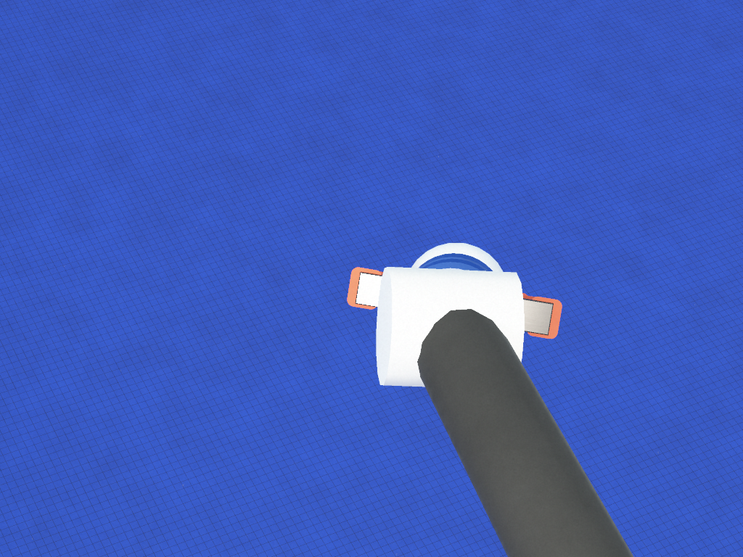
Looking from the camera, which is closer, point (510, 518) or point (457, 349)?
point (510, 518)

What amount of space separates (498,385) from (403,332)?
0.066m

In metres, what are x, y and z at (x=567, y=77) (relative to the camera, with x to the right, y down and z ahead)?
(0.306, -0.313, 2.837)

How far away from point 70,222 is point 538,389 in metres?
0.682

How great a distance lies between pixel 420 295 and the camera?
2.728 feet

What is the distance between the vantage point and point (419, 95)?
9.083 feet

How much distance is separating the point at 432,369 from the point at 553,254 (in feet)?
5.845

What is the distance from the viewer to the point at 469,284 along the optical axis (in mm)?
839

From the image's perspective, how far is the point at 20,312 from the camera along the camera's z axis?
2391 mm

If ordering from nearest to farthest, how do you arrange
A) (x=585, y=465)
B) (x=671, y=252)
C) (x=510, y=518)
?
(x=510, y=518)
(x=585, y=465)
(x=671, y=252)

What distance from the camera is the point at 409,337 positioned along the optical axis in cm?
82.7

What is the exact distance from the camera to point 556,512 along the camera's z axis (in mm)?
703

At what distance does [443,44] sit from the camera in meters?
2.855

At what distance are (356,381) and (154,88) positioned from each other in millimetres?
611

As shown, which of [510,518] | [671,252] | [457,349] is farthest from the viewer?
[671,252]

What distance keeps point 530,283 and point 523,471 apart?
181.5 centimetres

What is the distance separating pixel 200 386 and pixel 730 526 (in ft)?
2.285

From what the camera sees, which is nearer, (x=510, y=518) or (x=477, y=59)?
(x=510, y=518)

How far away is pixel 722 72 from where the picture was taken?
289.0 cm

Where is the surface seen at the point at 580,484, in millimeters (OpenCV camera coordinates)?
(83, 82, 723)

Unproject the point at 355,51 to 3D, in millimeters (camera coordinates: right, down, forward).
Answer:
(-24, -352, 2819)

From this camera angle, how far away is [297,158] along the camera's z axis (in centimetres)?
264.6
